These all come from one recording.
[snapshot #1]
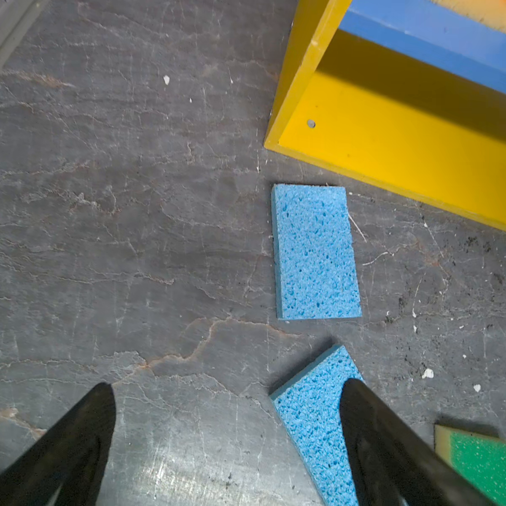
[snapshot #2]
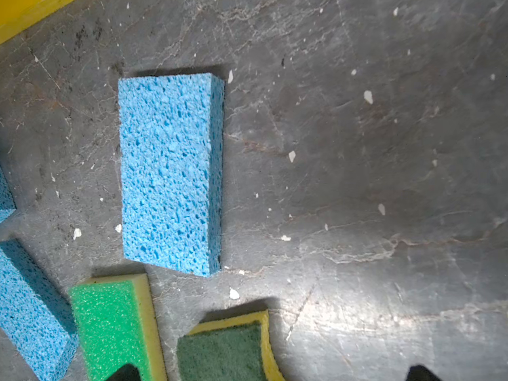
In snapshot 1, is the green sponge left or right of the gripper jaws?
right

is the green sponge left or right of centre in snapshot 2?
left

